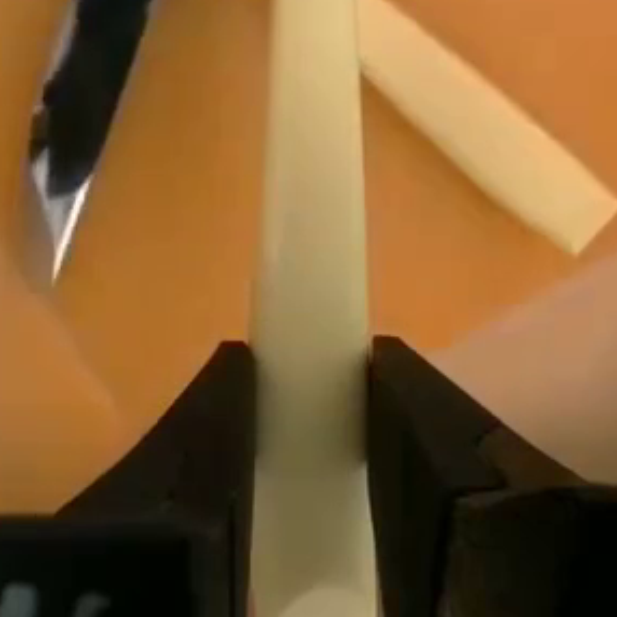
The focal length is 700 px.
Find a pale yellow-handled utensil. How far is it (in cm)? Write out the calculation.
Location: (309, 188)
Endpoints: (261, 252), (364, 252)
Span in the image = 364 − 261 = 103 px
Real span ≈ 1.5 cm
Distance from the camera = focal length × real span / span in the image = 700 × 1.5 / 103 = 10.2 cm
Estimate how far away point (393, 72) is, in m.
0.160
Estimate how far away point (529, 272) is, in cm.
20.0
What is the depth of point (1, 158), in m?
0.151
